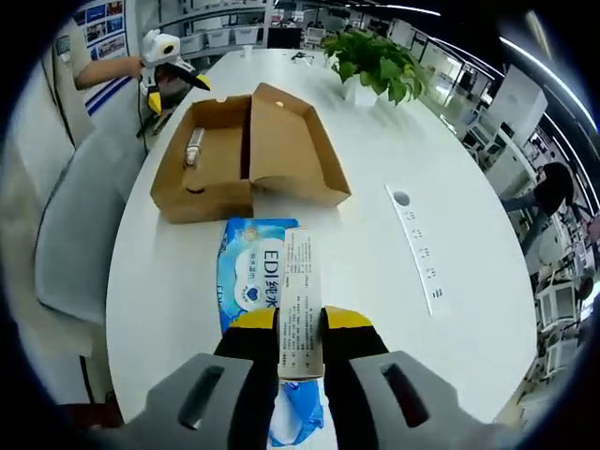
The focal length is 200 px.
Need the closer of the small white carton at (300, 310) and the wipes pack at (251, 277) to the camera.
the small white carton

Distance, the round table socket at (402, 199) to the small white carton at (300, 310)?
36.5cm

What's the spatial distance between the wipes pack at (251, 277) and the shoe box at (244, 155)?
27.1cm

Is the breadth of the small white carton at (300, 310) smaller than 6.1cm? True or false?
true

